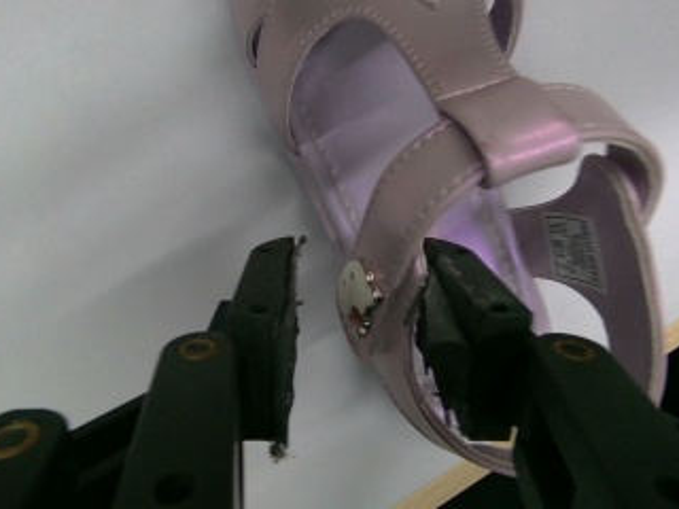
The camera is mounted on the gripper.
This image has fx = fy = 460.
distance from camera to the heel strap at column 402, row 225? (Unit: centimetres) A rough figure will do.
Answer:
about 8cm
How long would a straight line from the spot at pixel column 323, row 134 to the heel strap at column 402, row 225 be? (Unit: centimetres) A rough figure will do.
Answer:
about 7cm
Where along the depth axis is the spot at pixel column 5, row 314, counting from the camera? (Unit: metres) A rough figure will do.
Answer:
about 0.14m
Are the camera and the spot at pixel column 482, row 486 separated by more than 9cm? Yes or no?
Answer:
yes
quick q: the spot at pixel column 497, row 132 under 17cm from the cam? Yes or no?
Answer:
yes
